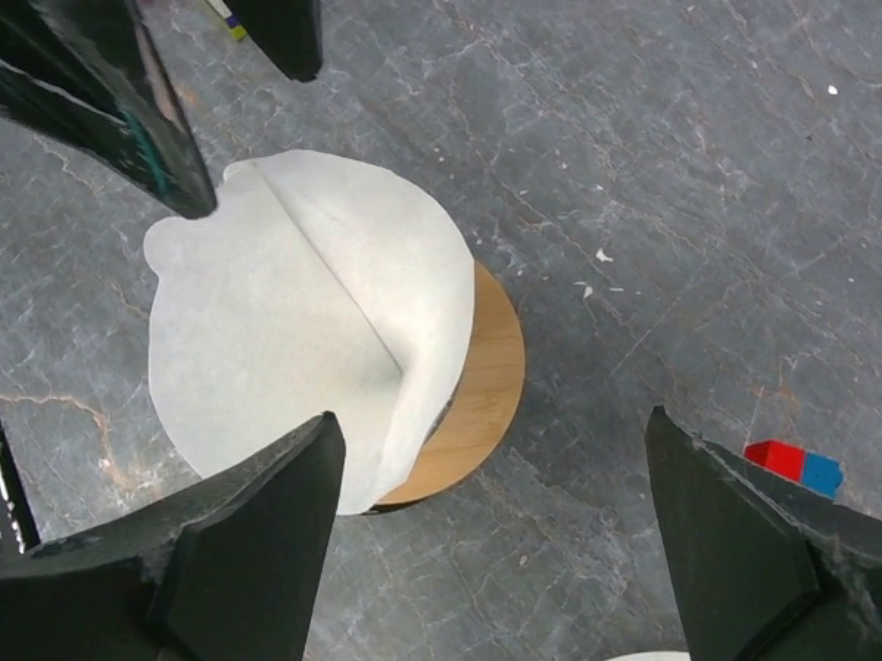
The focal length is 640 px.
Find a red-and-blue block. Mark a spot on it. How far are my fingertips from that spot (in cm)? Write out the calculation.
Where the fingertips would meet: pixel (493, 427), depth ≈ 15.0 cm
Red-and-blue block: pixel (800, 462), depth ≈ 33.0 cm
Forward = object depth − fingertip depth = 33.0 − 15.0 = 18.0 cm
Right of the fingertips ≈ 15.8 cm
Down from the fingertips ≈ 3.9 cm
Total distance = √(forward² + right² + down²) = √(18.0² + 15.8² + 3.9²) = 24.3 cm
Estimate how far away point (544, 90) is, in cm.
41.5
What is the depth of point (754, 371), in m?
0.374
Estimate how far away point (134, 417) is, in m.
0.353
